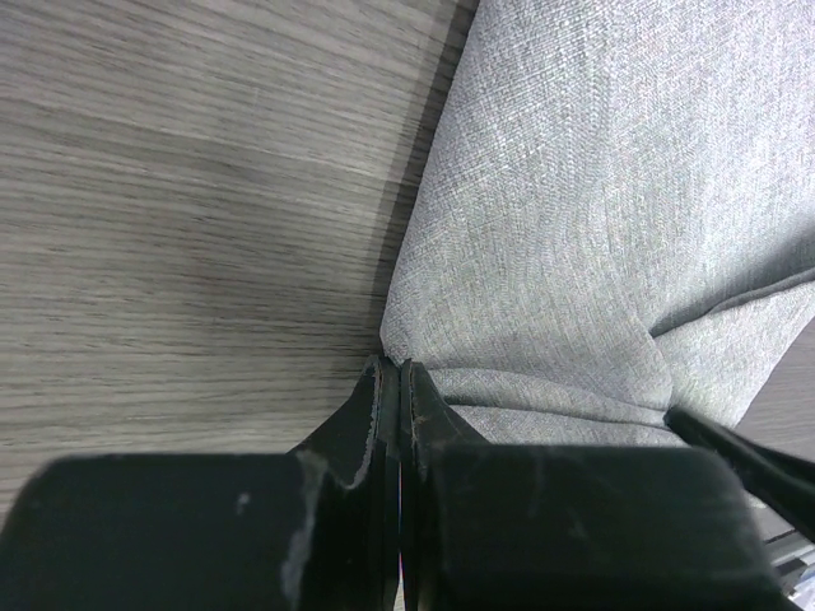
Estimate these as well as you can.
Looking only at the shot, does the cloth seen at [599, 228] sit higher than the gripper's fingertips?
Yes.
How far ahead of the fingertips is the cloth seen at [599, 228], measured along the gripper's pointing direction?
Approx. 53 mm.
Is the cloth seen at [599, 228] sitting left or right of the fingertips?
Right, that's it.
